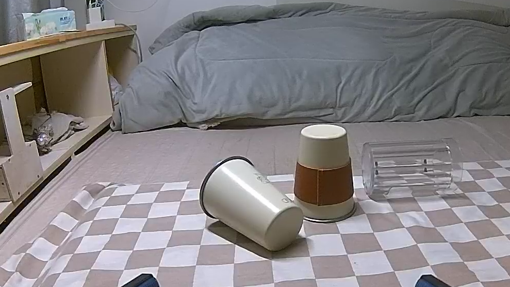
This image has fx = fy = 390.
length (the white cup near <237, 194>): 0.12m
length (the cream-and-brown cup near <323, 180>): 0.12m
camera range to the cream-and-brown cup near <323, 180>: 0.46m
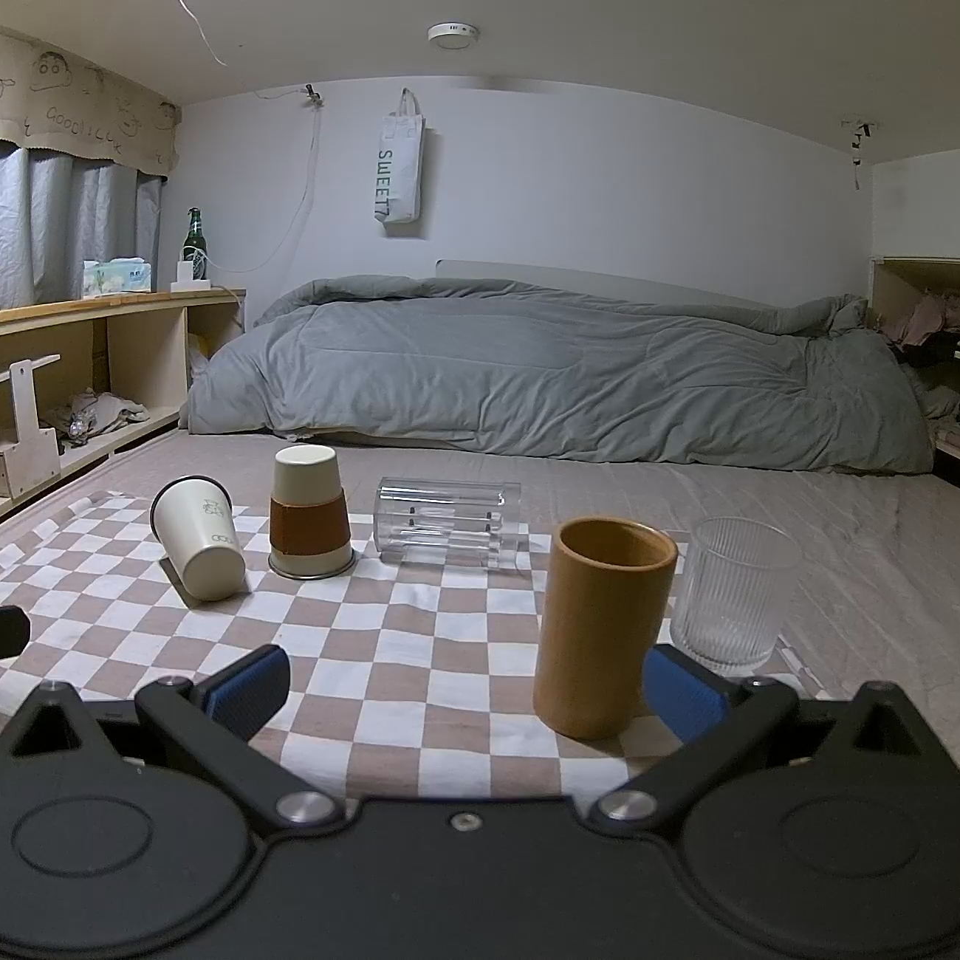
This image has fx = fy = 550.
camera range to the checkered cloth: 0.37m
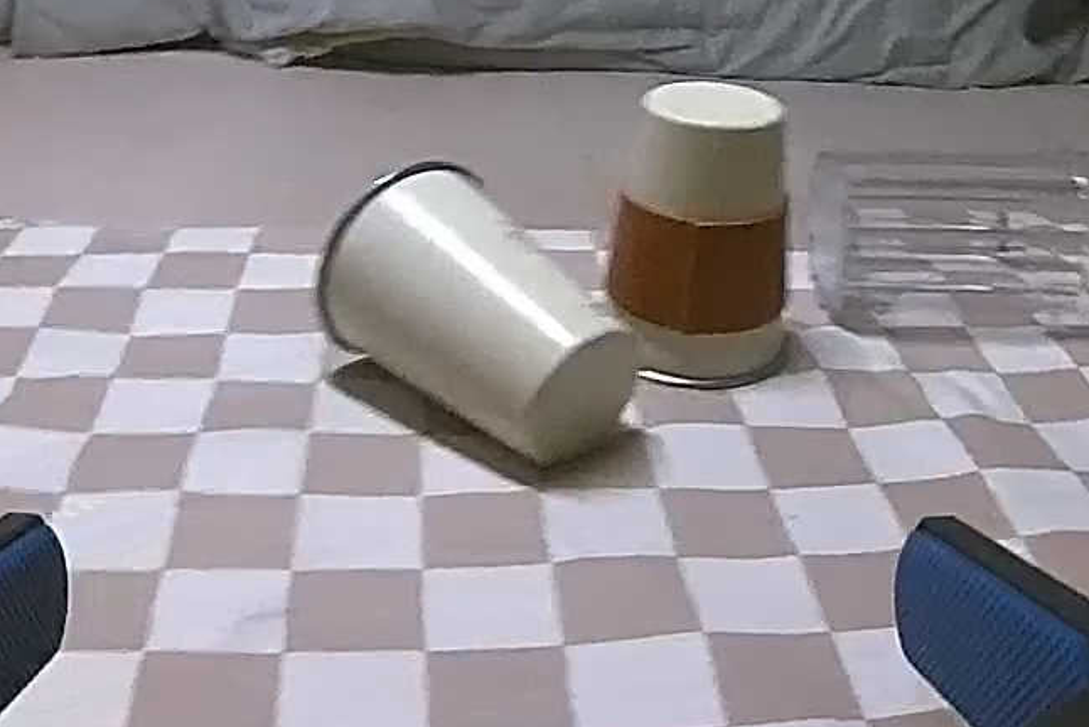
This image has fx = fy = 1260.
camera range to the white cup near <432, 284>: 0.44m
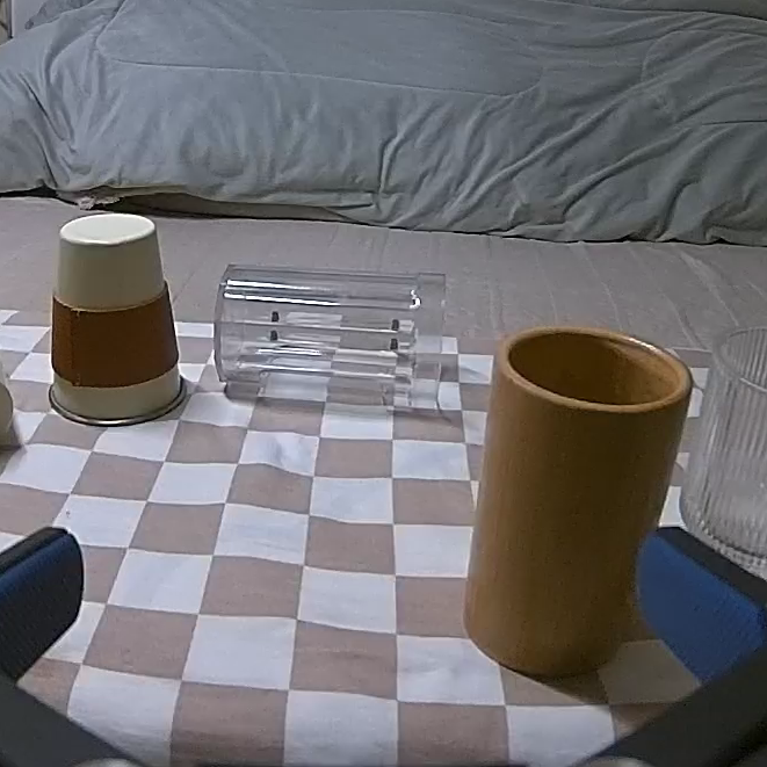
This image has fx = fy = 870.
camera range to the tan cup near <584, 424>: 0.27m
